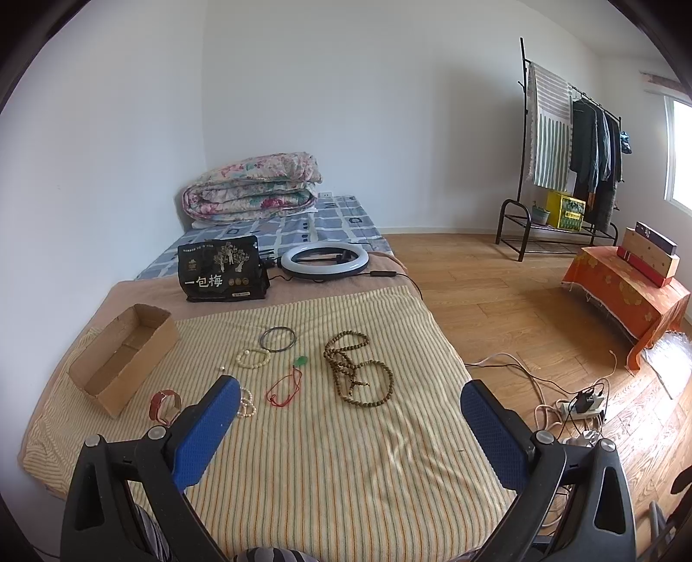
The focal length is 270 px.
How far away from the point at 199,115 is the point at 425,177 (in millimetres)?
1646

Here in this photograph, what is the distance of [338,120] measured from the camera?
1460mm

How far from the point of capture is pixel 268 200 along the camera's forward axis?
49.80 inches

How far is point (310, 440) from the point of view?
1.069 ft

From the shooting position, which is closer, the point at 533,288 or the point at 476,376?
the point at 476,376

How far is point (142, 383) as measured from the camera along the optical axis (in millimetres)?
386

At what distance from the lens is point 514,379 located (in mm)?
768

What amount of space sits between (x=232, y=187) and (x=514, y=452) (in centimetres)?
143.8

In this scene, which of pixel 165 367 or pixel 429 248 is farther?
pixel 429 248

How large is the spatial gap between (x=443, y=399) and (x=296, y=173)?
1.173m

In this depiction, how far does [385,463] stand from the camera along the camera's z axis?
29.6 centimetres

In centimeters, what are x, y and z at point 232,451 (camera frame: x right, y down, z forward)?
(-15.9, 20.9, 30.3)

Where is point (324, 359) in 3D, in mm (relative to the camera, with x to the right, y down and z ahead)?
(-40, 101, 458)

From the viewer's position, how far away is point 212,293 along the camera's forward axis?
24.24 inches

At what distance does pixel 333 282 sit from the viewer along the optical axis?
0.688 meters

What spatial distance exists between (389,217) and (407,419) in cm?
173.2

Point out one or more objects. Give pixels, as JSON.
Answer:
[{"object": "dark bangle", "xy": [279, 338]}, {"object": "pale bead bracelet", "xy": [253, 358]}, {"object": "red watch", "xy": [167, 402]}, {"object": "clothes rack", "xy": [523, 137]}, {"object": "ring light", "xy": [325, 260]}, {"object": "power strip", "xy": [594, 414]}]

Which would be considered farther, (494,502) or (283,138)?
(283,138)
